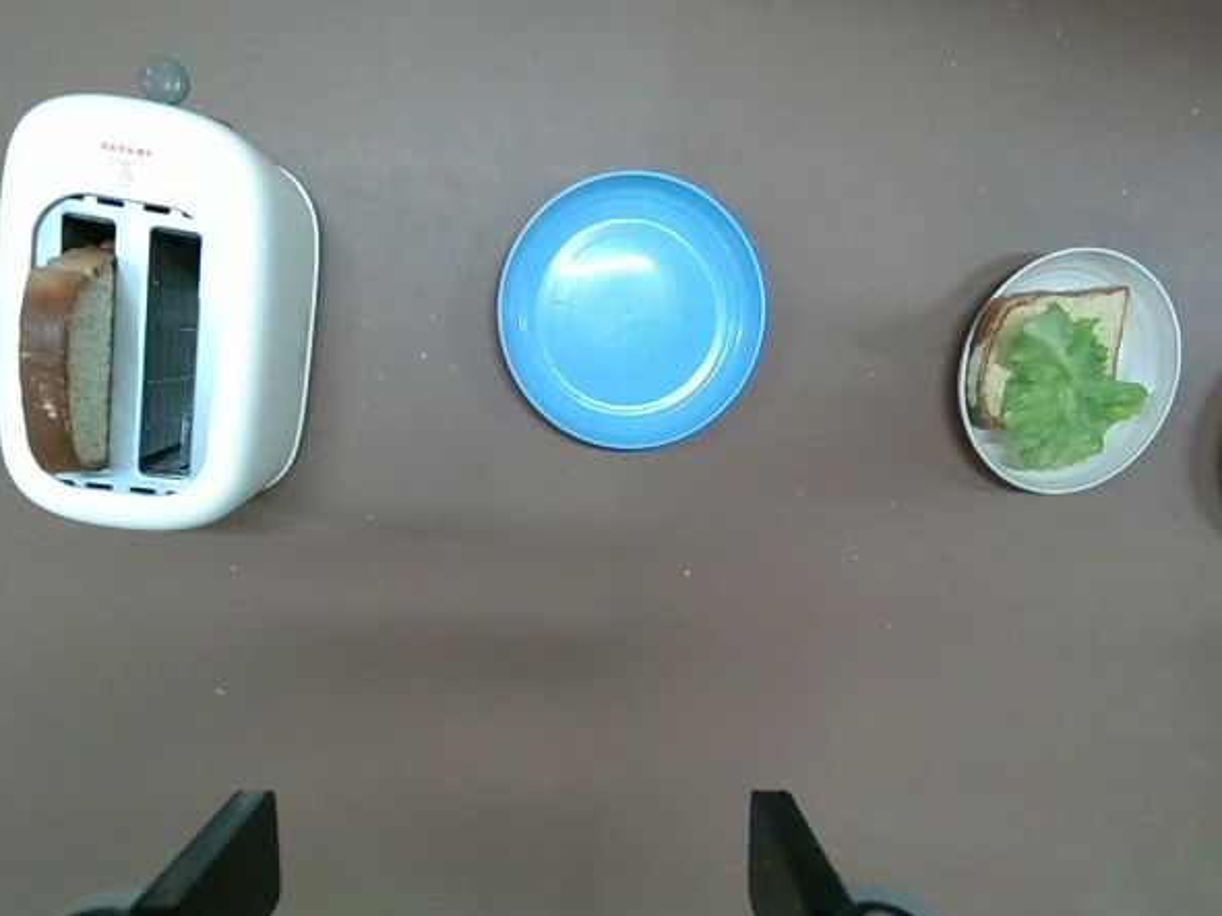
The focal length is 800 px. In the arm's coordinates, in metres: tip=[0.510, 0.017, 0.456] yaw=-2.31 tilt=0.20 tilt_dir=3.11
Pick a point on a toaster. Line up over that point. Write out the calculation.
Toaster: pixel (209, 226)
Where the gripper would land: (475, 446)
Gap right in the image ~ -0.131 m
Gap up in the image ~ 0.146 m
Image right, in the arm's axes = (cos(yaw), sin(yaw)) = (cos(-2.31), sin(-2.31)) = (-0.674, -0.739)
Image up, in the arm's axes = (-sin(yaw), cos(yaw)) = (0.739, -0.674)
Move = gap right * image right + gap up * image up = -0.131 * (-0.674, -0.739) + 0.146 * (0.739, -0.674) = (0.196, -0.002) m
Goal = tip + move = (0.510, 0.017) + (0.196, -0.002) = (0.706, 0.015) m
Distance to move = sqrt(0.196**2 + (-0.002)**2) = 0.196 m
Lined up before moving (within 0.02 m)? 0.196 >= 0.02, so no
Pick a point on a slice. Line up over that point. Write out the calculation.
Slice: pixel (67, 336)
Where the gripper would land: (475, 446)
Gap right in the image ~ -0.182 m
Gap up in the image ~ 0.094 m
Image right, in the arm's axes = (cos(yaw), sin(yaw)) = (cos(-2.31), sin(-2.31)) = (-0.674, -0.739)
Image up, in the arm's axes = (-sin(yaw), cos(yaw)) = (0.739, -0.674)
Move = gap right * image right + gap up * image up = -0.182 * (-0.674, -0.739) + 0.094 * (0.739, -0.674) = (0.192, 0.071) m
Goal = tip + move = (0.510, 0.017) + (0.192, 0.071) = (0.702, 0.088) m
Distance to move = sqrt(0.192**2 + 0.071**2) = 0.205 m
Lined up before moving (within 0.02 m)? 0.205 >= 0.02, so no
